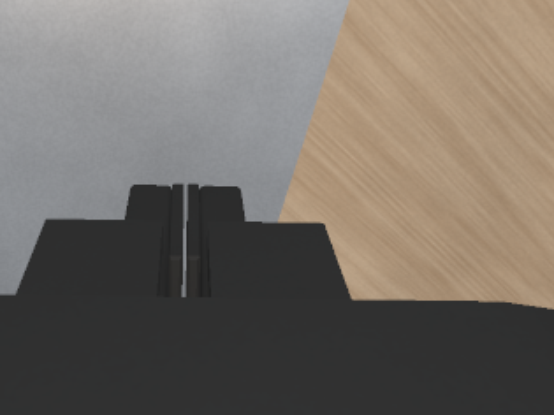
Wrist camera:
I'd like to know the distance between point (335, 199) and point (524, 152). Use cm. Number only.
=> 4.2
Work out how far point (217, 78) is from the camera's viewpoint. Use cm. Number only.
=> 12.5
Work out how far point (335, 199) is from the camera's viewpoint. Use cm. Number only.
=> 14.4
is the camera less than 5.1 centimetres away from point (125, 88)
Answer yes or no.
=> no
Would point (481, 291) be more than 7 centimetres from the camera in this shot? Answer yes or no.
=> yes
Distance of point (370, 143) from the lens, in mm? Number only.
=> 137
